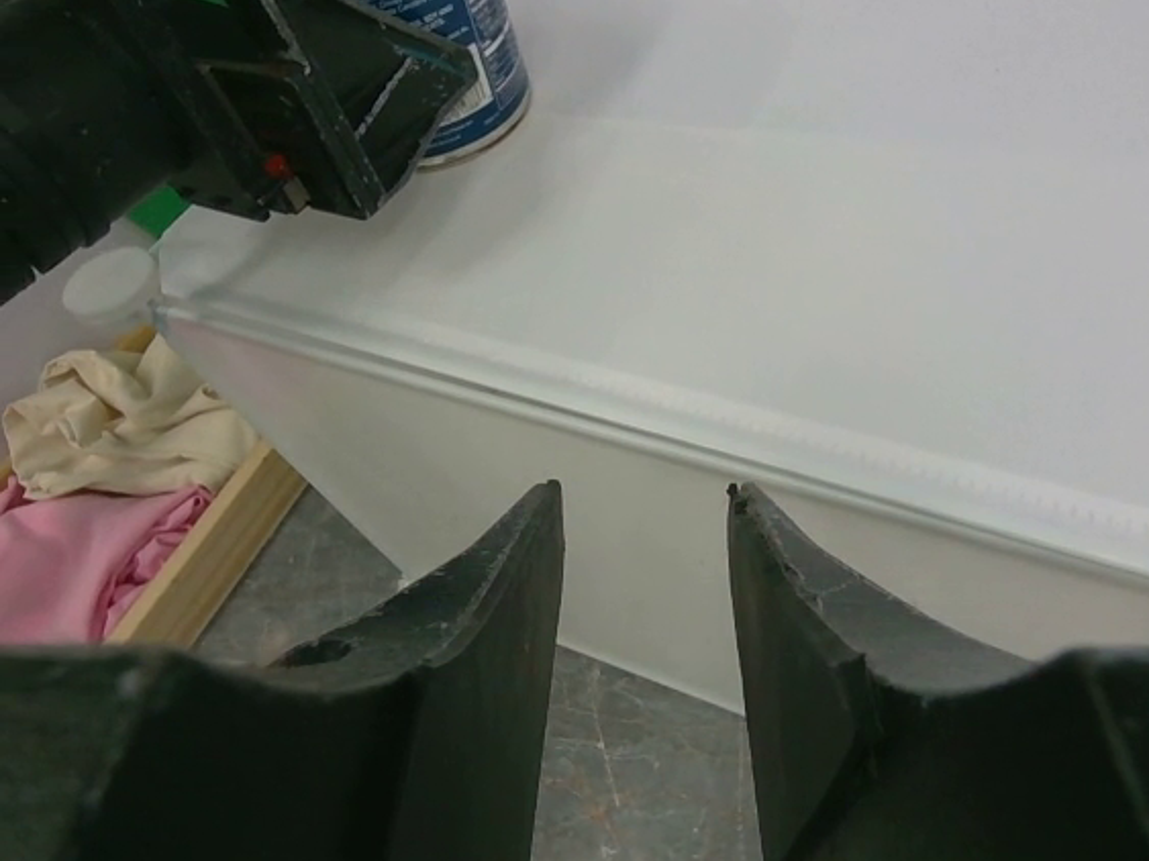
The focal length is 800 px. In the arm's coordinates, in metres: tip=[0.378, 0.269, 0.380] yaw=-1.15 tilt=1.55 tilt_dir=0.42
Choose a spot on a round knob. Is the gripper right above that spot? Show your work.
Round knob: pixel (111, 288)
Going straight down, the gripper lands at: (686, 629)
Offset right in the picture ≈ -0.219 m
Offset up in the picture ≈ 0.150 m
Picture right, in the arm's axes = (cos(yaw), sin(yaw)) = (cos(-1.15), sin(-1.15)) = (0.408, -0.913)
Picture up, in the arm's axes = (-sin(yaw), cos(yaw)) = (0.913, 0.408)
Move = offset right × picture right + offset up × picture up = -0.219 × (0.408, -0.913) + 0.150 × (0.913, 0.408) = (0.048, 0.261) m
Target = tip + move = (0.378, 0.269) + (0.048, 0.261) = (0.426, 0.530) m
Length of the move = √(0.048² + 0.261²) = 0.265 m
Lined up (within 0.02 m)? 0.265 ≥ 0.02, so no
